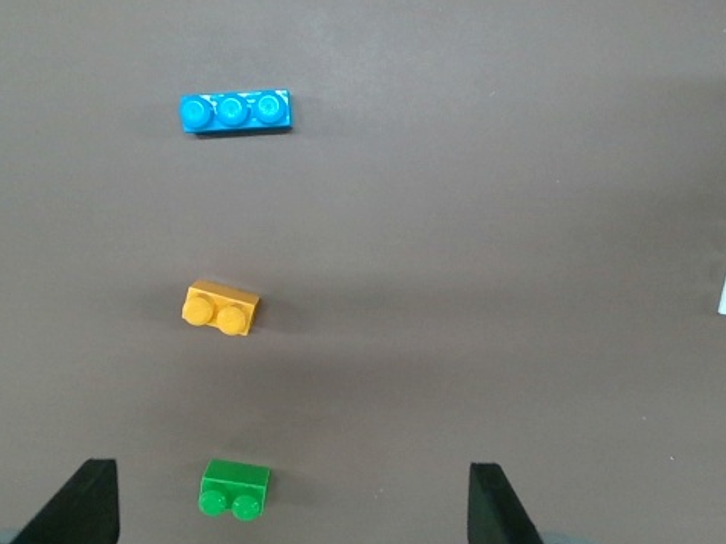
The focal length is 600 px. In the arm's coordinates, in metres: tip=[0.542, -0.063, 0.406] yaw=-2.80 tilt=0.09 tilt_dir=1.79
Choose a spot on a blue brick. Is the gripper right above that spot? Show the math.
Blue brick: at (245, 112)
Where the gripper would land: (327, 237)
Error right in the image ≈ -0.067 m
Error up in the image ≈ 0.117 m
Image right, in the arm's axes = (cos(yaw), sin(yaw)) = (cos(-2.80), sin(-2.80)) = (-0.942, -0.335)
Image up, in the arm's axes = (-sin(yaw), cos(yaw)) = (0.335, -0.942)
Move = error right × image right + error up × image up = -0.067 × (-0.942, -0.335) + 0.117 × (0.335, -0.942) = (0.102, -0.088) m
New position = tip + move = (0.542, -0.063) + (0.102, -0.088) = (0.644, -0.151) m
Distance to move = √(0.102² + (-0.088)²) = 0.135 m
Lined up (within 0.02 m)? 0.135 ≥ 0.02, so no
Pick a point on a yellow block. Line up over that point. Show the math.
Yellow block: at (218, 305)
Where the gripper would land: (327, 237)
Error right in the image ≈ -0.101 m
Error up in the image ≈ -0.053 m
Image right, in the arm's axes = (cos(yaw), sin(yaw)) = (cos(-2.80), sin(-2.80)) = (-0.942, -0.335)
Image up, in the arm's axes = (-sin(yaw), cos(yaw)) = (0.335, -0.942)
Move = error right × image right + error up × image up = -0.101 × (-0.942, -0.335) + (-0.053) × (0.335, -0.942) = (0.077, 0.084) m
New position = tip + move = (0.542, -0.063) + (0.077, 0.084) = (0.619, 0.021) m
Distance to move = √(0.077² + 0.084²) = 0.114 m
Lined up already (within 0.02 m)? 0.114 ≥ 0.02, so no
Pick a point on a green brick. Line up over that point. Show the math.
Green brick: at (235, 488)
Where the gripper would land: (327, 237)
Error right in the image ≈ -0.094 m
Error up in the image ≈ -0.234 m
Image right, in the arm's axes = (cos(yaw), sin(yaw)) = (cos(-2.80), sin(-2.80)) = (-0.942, -0.335)
Image up, in the arm's axes = (-sin(yaw), cos(yaw)) = (0.335, -0.942)
Move = error right × image right + error up × image up = -0.094 × (-0.942, -0.335) + (-0.234) × (0.335, -0.942) = (0.010, 0.252) m
New position = tip + move = (0.542, -0.063) + (0.010, 0.252) = (0.552, 0.189) m
Distance to move = √(0.010² + 0.252²) = 0.252 m
Lined up already (within 0.02 m)? 0.252 ≥ 0.02, so no
